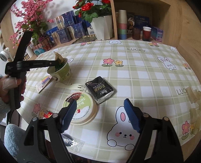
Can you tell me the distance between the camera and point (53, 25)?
71.2 cm

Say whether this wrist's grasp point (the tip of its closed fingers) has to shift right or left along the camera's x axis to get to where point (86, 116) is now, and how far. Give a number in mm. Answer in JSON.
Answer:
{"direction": "left", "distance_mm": 30}

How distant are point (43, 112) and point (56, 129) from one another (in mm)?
193

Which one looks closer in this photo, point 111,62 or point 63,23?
point 111,62

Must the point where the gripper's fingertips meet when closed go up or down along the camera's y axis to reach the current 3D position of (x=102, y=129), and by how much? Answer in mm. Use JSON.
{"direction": "down", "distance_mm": 66}

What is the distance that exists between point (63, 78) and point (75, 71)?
0.061 metres

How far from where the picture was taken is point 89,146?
4.52 inches

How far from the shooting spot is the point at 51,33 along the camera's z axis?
70.6cm

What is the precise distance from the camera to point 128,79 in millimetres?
215

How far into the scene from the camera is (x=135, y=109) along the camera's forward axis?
0.268 ft

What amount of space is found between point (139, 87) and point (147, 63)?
12.8 centimetres

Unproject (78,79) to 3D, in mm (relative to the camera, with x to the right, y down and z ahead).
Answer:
(-73, -5, 247)

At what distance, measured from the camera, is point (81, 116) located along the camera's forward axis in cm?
14.6

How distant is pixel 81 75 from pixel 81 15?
1.649ft

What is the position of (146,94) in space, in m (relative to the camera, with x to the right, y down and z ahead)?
(0.120, 0.037, 0.173)

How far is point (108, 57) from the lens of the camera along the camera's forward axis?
30.5 cm

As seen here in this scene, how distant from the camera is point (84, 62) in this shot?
12.02 inches

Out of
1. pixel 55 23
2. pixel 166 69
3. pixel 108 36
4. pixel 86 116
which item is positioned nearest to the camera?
pixel 86 116

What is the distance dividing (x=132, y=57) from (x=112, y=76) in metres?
0.140

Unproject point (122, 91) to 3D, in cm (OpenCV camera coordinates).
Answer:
(5.6, 2.9, 19.3)

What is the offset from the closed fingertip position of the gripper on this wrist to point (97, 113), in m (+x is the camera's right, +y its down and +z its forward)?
(-0.009, 0.039, 0.035)

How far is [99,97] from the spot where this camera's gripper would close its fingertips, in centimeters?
4.2

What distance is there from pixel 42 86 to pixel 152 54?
499 millimetres

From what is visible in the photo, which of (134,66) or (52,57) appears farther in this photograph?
(52,57)

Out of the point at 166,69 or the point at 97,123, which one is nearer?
the point at 97,123

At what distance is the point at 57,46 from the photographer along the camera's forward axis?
27.21 inches

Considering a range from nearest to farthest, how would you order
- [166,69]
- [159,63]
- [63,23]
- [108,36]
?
1. [166,69]
2. [159,63]
3. [108,36]
4. [63,23]
